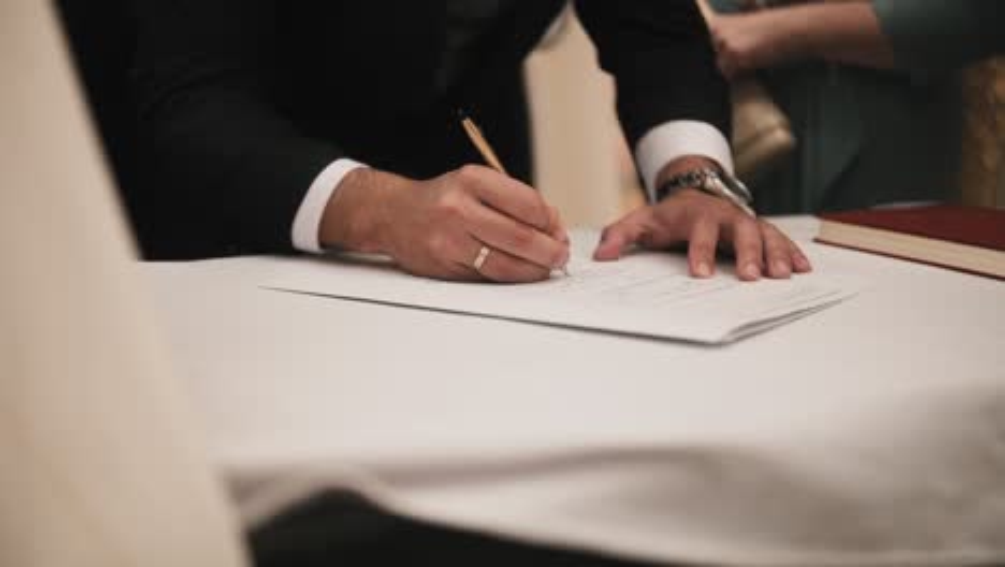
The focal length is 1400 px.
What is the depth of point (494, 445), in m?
0.503
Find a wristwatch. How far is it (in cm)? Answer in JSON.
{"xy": [709, 187], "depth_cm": 86.7}
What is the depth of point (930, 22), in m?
0.977
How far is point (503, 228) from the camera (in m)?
0.719
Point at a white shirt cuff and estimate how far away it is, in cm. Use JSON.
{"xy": [318, 205], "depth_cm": 79.4}
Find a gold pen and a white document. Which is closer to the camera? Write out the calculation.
Gold pen: at (488, 153), depth: about 79.1 cm
White document: at (593, 293), depth: about 69.9 cm
Comparison: 69.9 < 79.1
Answer: white document
